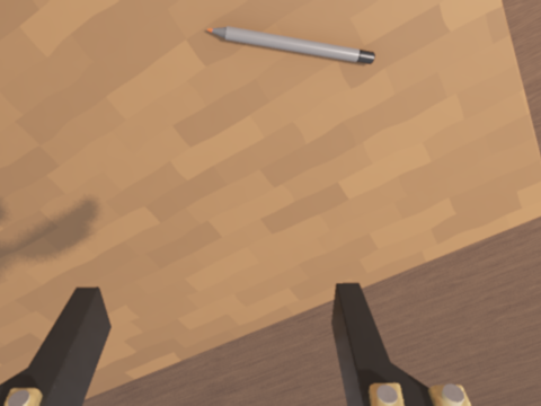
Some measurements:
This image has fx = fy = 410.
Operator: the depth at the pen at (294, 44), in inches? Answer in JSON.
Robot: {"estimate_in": 13.4}
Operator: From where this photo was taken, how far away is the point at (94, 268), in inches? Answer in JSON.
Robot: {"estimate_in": 19.2}
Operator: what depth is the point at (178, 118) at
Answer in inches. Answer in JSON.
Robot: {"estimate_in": 15.1}
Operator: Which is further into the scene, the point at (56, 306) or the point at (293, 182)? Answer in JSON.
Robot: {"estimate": "point at (56, 306)"}
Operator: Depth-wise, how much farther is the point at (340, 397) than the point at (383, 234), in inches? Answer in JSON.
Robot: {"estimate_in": 55.2}
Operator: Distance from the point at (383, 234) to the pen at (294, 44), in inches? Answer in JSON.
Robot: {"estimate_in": 9.3}
